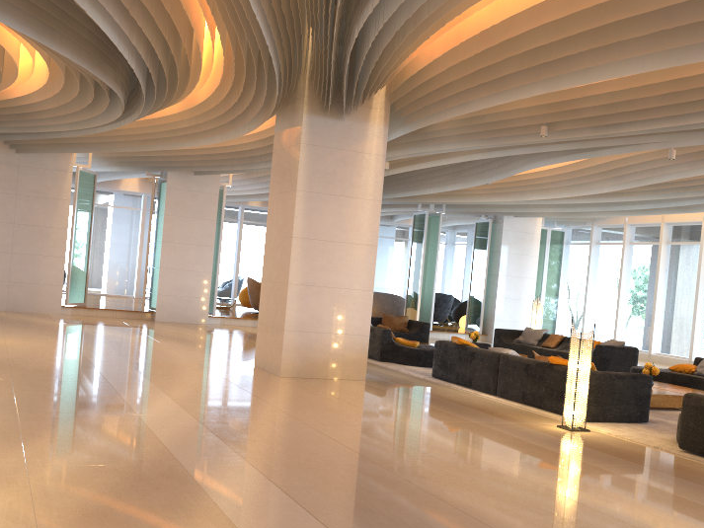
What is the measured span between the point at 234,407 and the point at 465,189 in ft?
43.3

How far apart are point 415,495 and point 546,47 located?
16.1ft

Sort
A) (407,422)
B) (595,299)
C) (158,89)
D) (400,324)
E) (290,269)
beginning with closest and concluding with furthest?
1. (407,422)
2. (290,269)
3. (158,89)
4. (400,324)
5. (595,299)

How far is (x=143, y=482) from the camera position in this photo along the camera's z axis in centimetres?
544

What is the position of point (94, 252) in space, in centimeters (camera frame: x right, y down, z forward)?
(-802, -36, 2738)

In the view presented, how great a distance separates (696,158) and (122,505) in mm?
11079

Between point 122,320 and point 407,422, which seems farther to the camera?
point 122,320

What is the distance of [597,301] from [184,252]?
11.4 meters

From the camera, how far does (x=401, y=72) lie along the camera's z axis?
37.0 ft

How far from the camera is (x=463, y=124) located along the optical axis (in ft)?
41.9

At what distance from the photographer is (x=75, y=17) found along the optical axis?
925 centimetres

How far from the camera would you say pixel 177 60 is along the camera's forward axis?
34.8 feet

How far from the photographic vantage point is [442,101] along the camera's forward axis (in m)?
11.0

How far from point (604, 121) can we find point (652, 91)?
1051mm

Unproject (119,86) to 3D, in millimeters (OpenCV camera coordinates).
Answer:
(-2988, -2284, 11404)

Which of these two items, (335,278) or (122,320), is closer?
(335,278)

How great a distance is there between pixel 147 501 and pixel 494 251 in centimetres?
2013

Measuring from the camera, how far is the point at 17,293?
19628 millimetres

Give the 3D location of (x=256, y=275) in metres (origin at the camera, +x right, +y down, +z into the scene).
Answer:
(-3.21, 0.40, 29.38)

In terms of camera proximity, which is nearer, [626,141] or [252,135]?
[626,141]

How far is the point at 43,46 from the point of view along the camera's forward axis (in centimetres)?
1031

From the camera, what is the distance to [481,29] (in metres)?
8.66

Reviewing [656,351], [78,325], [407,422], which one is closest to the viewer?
[407,422]
